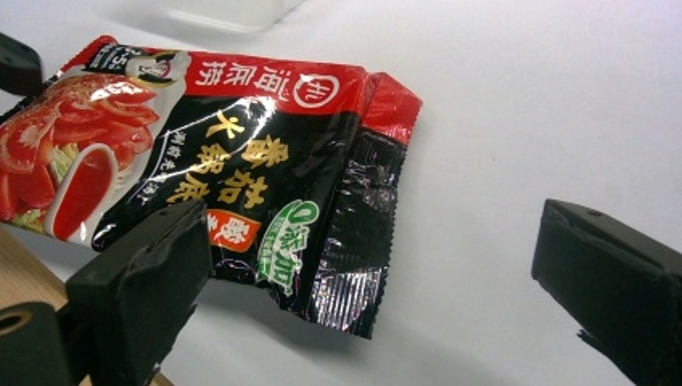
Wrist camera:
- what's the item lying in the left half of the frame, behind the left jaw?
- tomato hotpot soup base packet
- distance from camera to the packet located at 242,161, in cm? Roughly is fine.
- 18 cm
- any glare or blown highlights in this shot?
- Yes, there are bright reflections on the glossy packaging.
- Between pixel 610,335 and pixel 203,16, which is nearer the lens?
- pixel 610,335
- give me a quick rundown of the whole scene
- A shiny black and red food packet with Chinese lettering and a picture of tomatoes lies on a white surface, between and behind the dark gripper jaws. A bit of wood-coloured material shows at the lower left. The edge of a pale, translucent item is cut off at the top.
